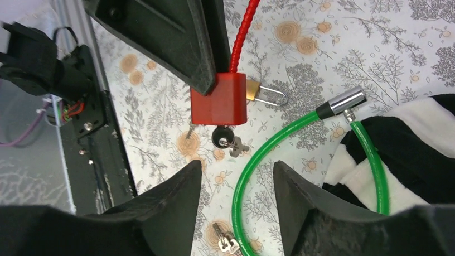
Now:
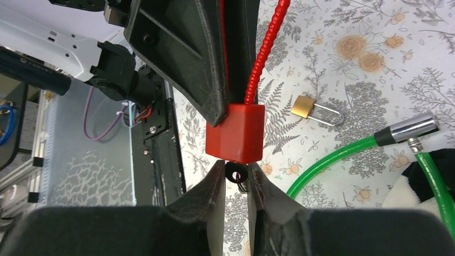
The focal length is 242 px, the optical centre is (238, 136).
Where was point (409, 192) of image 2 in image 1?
[347, 157]
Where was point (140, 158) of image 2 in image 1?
[75, 160]
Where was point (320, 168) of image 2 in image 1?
[270, 146]
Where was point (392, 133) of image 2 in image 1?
[331, 106]
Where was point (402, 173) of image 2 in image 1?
[341, 142]
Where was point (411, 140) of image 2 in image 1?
[346, 111]
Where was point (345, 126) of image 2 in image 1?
[290, 105]
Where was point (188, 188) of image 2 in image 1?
[139, 185]
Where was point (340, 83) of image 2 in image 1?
[281, 65]
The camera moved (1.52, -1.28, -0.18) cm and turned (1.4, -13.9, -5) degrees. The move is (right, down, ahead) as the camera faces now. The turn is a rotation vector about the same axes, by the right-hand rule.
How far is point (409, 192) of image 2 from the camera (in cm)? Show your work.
Same point in image 1: (347, 157)
Lens distortion: small
With the camera's turn undone = (347, 157) rotated by (-1.4, 13.9, 5) degrees = (425, 181)
Disparity in x = 425 - 409 = 16 px
Pixels from centre = 425 - 238 = 187 px
Depth = (focal length * move right - pixels from centre * move ahead) / disparity = (242 * 1.52 - 187 * (-0.18)) / 16 = (367.84 - (-33.66)) / 16 = 401.5 / 16 = 25.1 cm
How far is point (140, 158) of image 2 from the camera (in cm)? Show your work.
Same point in image 1: (75, 160)
Lens distortion: small
With the camera's turn undone = (75, 160) rotated by (-1.4, 13.9, 5) degrees = (148, 153)
Disparity in x = 148 - 140 = 8 px, too small to triangulate
Estimated depth ≈ 50.5 cm
